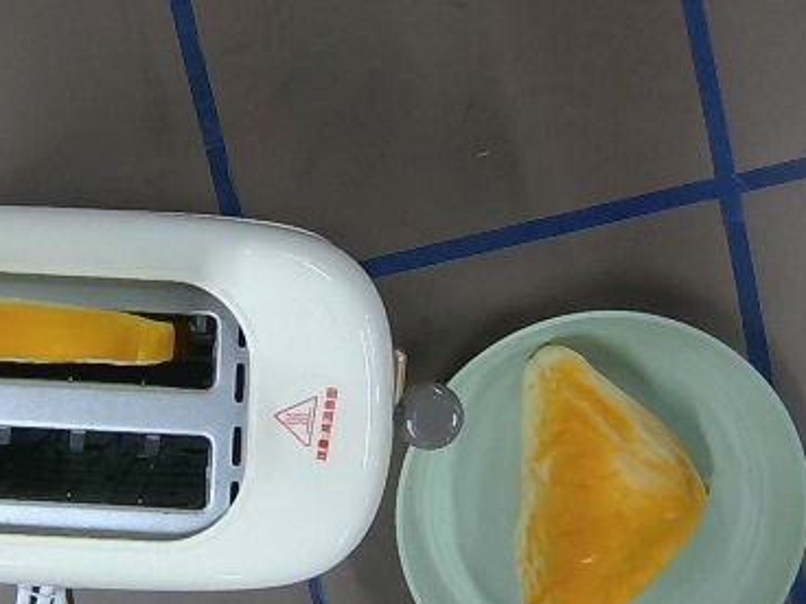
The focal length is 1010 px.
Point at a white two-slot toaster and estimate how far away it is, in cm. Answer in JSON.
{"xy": [222, 467], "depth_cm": 34.9}
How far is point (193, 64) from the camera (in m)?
0.495
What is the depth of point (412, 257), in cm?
50.4
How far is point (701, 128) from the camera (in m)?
0.495
